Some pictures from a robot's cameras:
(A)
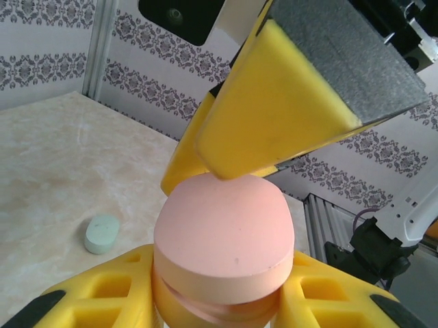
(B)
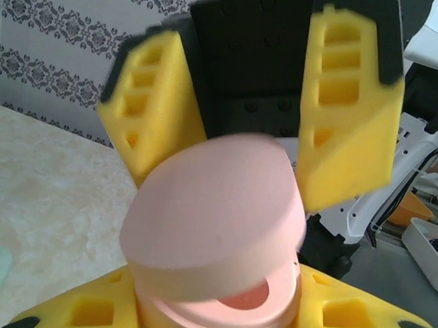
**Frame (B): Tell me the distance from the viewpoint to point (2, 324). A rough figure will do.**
approx. 14 inches

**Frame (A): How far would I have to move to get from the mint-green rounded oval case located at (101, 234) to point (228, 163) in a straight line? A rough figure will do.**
approx. 14 inches

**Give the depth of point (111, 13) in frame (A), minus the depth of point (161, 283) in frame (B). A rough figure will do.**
25 inches

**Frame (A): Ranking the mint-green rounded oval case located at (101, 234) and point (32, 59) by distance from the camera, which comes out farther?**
point (32, 59)

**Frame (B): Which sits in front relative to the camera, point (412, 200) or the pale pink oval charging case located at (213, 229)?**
the pale pink oval charging case located at (213, 229)

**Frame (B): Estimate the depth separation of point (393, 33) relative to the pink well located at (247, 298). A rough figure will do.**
approx. 1 inch

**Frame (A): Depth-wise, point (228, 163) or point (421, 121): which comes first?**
point (228, 163)

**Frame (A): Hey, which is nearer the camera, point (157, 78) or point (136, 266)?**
point (136, 266)

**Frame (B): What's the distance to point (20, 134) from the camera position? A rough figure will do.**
approx. 26 inches

